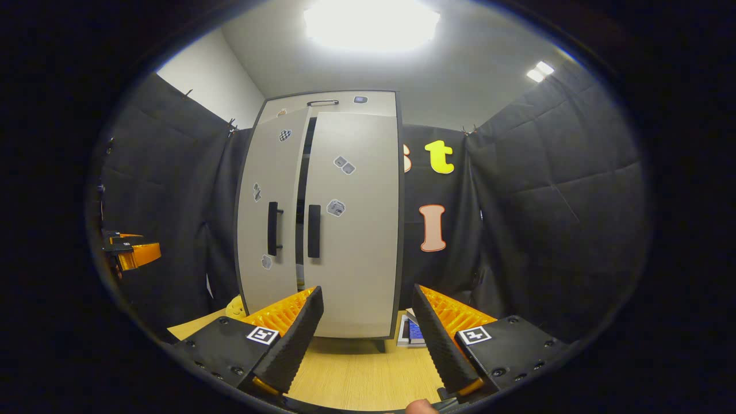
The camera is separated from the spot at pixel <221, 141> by 909 millimetres.
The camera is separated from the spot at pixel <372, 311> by 470 millimetres.
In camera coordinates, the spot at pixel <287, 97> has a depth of 537 millimetres.
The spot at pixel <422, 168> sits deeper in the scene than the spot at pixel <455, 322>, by 1005 millimetres.
